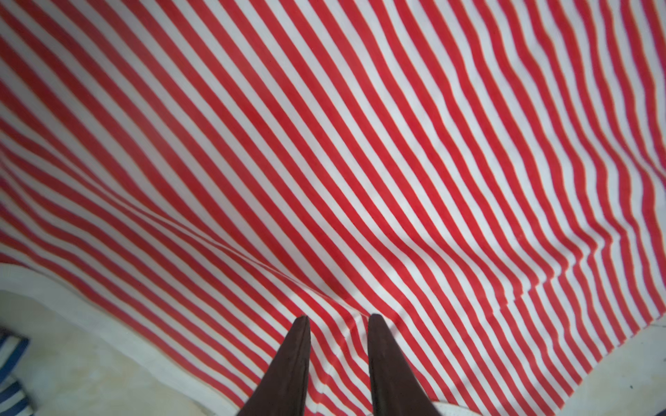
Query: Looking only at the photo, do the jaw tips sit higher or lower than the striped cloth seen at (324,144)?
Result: Lower.
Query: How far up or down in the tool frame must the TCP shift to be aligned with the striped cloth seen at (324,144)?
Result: 2.4 inches up.
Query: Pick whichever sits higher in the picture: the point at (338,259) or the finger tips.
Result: The point at (338,259).
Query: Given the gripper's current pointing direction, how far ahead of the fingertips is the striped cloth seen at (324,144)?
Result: ~1.8 inches.
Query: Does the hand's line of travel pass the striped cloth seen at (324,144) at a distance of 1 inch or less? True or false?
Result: False.
